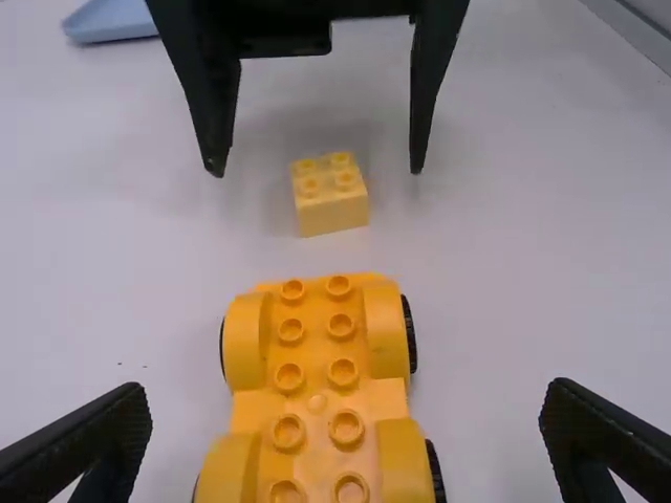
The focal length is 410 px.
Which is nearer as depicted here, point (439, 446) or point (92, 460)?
point (92, 460)

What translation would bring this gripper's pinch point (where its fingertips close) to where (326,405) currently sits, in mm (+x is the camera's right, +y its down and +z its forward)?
(-6, 9, 23)

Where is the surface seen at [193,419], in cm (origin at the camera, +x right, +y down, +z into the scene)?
(-5.2, 5.7, 14.0)

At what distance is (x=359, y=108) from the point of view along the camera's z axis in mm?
272

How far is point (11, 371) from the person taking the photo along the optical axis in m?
0.159

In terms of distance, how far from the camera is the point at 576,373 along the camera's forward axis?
140 millimetres

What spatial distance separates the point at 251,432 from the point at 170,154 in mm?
199

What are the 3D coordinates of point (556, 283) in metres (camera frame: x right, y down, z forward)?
(0.086, 0.011, 0.165)

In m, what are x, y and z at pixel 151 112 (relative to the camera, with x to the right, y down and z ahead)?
(-0.140, -0.104, 0.295)

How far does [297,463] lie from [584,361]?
0.343 feet

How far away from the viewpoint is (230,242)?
0.197 m

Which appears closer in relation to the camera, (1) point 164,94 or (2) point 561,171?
(2) point 561,171

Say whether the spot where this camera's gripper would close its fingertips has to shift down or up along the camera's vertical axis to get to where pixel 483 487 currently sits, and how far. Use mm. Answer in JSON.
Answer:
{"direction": "down", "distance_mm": 34}

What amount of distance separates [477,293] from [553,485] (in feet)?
0.231

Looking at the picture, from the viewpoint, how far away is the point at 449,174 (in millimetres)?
218

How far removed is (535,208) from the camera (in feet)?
0.641

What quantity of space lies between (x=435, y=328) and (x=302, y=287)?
5.4cm

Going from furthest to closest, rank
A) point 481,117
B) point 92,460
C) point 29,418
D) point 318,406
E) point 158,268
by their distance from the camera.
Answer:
point 481,117 → point 158,268 → point 29,418 → point 318,406 → point 92,460

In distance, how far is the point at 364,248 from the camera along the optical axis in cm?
18.7

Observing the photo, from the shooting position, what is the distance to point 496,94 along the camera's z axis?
0.883 feet

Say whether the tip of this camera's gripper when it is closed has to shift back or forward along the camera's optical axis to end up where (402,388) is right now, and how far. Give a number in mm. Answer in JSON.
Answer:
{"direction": "forward", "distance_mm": 25}

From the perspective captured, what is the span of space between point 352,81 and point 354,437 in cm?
26.0

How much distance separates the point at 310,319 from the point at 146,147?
194mm

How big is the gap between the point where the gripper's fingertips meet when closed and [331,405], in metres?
0.025

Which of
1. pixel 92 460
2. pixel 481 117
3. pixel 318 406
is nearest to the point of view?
pixel 92 460

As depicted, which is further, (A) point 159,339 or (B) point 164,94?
(B) point 164,94

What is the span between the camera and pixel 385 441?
0.103 metres
